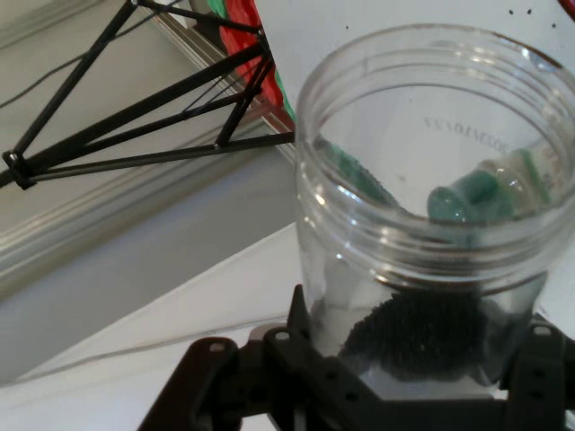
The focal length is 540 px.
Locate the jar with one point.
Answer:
[431,197]

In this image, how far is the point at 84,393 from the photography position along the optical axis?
80.3 centimetres

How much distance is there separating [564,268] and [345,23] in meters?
0.281

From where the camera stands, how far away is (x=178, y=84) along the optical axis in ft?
2.883

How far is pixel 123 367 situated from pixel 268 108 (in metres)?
0.569

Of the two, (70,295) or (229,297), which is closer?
(229,297)

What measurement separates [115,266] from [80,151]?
9.46 inches

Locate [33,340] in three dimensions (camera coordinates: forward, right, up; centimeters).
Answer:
(92.9, -42.9, -21.1)

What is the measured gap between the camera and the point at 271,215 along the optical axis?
0.987m

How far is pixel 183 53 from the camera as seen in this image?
173.3 cm

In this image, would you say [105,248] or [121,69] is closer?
[105,248]

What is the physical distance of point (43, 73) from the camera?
2142mm

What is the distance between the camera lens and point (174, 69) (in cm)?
168.7

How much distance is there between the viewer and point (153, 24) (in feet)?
6.602

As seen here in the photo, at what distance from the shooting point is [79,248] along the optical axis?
108.5cm

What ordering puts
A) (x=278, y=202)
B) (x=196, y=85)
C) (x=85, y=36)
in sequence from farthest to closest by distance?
(x=85, y=36), (x=278, y=202), (x=196, y=85)

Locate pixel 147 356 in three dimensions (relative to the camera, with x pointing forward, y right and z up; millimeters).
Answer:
(820, -209, -211)

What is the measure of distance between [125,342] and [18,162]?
31.7 centimetres
